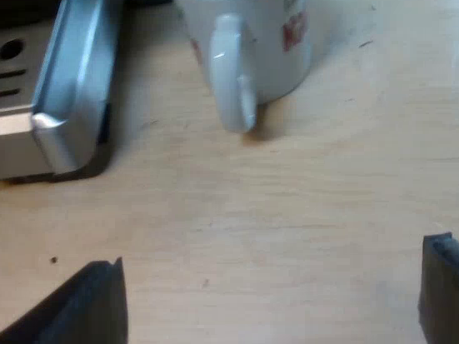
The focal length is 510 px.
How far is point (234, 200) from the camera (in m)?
0.320
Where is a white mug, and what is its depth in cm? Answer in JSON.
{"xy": [243, 27], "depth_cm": 29.1}
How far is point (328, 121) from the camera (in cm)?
34.0
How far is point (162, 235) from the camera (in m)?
0.316
